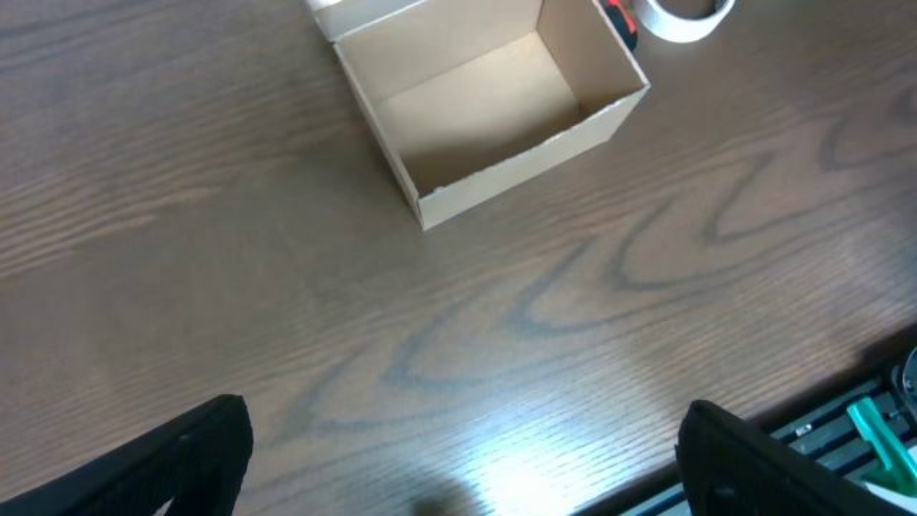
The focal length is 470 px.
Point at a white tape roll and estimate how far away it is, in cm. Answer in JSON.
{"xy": [679, 29], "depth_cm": 43.2}
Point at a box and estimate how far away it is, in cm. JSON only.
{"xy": [497, 83], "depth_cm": 44.0}
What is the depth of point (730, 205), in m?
0.424
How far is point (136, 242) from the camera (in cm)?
41.0
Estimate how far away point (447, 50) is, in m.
0.412
